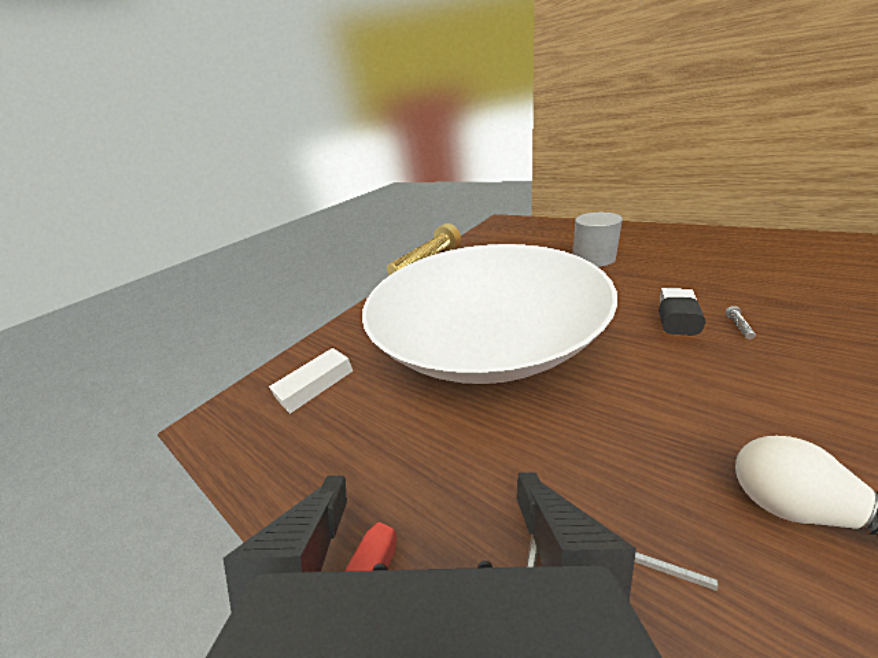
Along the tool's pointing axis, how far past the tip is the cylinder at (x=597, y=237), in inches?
8.0 in.

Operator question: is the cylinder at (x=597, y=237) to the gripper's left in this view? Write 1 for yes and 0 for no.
0

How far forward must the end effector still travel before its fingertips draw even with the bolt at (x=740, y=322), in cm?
8.9 cm.

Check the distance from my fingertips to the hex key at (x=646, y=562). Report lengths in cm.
9.5 cm.

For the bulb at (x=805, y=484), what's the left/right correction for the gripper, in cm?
14.5 cm right.

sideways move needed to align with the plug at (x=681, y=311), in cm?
18.4 cm right.

